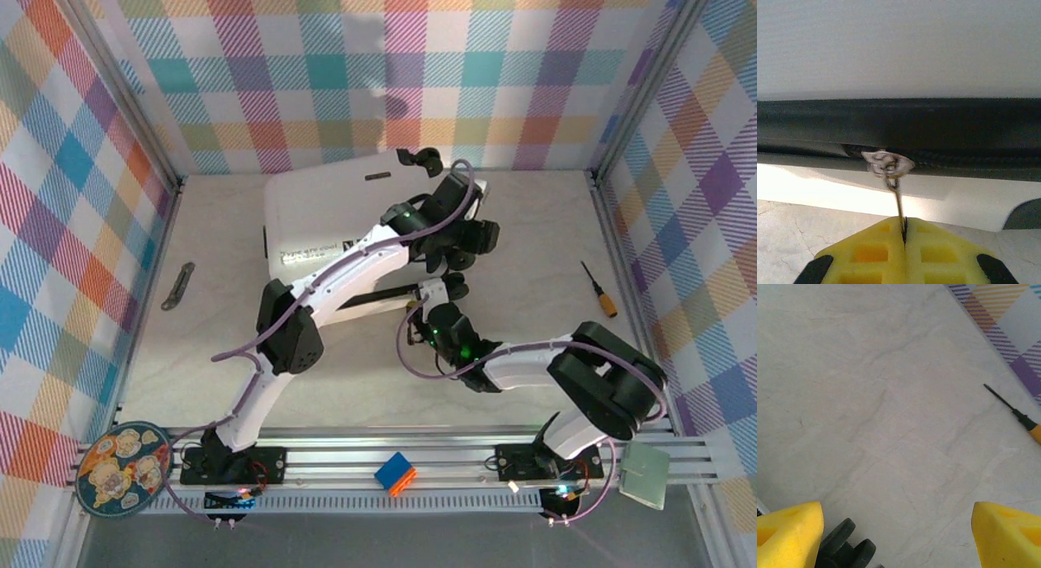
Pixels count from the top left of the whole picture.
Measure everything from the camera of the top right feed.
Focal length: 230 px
Q: Depth to the slider at (x=886, y=164), please.
A: 8.2cm
Q: Depth to the point at (x=931, y=70), please.
A: 6.4cm
Q: Depth to the point at (x=759, y=249), please.
A: 18.0cm
Q: Depth to the point at (x=796, y=229), please.
A: 18.5cm
Q: Depth to the point at (x=1028, y=252), please.
A: 14.7cm
Q: Depth to the point at (x=992, y=231), please.
A: 15.6cm
